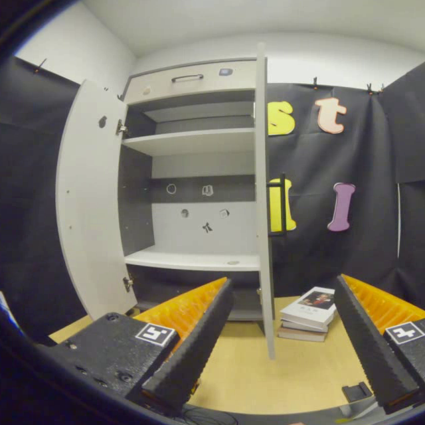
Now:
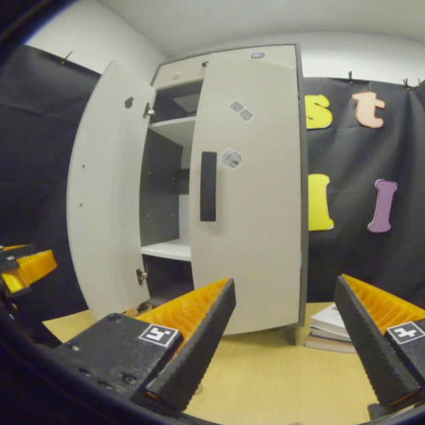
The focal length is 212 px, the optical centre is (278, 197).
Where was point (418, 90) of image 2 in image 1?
[380, 95]
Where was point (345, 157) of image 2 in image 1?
[306, 161]
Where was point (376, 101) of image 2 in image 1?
[338, 107]
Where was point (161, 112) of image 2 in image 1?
[132, 127]
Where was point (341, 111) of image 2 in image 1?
[304, 117]
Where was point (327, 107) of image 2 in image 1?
[290, 114]
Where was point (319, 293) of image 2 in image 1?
[287, 288]
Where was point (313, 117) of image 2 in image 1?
[276, 123]
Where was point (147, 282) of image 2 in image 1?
[133, 289]
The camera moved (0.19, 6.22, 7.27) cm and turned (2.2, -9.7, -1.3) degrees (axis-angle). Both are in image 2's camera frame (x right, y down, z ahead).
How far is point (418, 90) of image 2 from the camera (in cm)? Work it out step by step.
Same point in image 1: (380, 95)
Lens distortion: too large to triangulate
Depth by eye ~ 94.9 cm
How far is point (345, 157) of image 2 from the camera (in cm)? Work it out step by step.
Same point in image 1: (306, 161)
Lens distortion: too large to triangulate
Depth by eye ~ 99.7 cm
